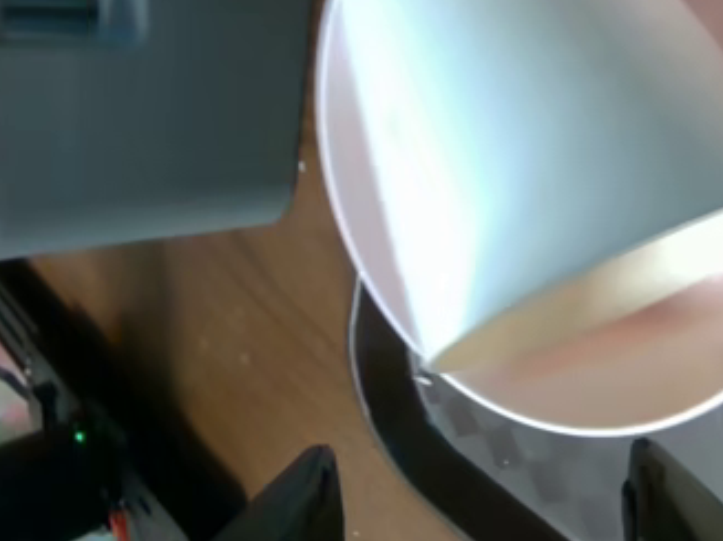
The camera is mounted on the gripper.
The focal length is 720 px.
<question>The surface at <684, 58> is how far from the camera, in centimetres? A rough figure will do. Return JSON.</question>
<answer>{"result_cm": 10}</answer>
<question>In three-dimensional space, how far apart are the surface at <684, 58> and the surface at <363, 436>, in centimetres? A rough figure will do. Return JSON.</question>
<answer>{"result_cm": 20}</answer>
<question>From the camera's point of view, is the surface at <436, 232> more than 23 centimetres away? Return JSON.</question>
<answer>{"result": false}</answer>
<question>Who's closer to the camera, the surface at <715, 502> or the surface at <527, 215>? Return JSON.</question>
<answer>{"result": "surface at <715, 502>"}</answer>
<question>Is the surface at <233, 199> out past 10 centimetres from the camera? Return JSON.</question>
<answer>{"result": true}</answer>
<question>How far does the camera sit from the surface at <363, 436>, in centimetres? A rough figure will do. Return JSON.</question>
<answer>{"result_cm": 28}</answer>
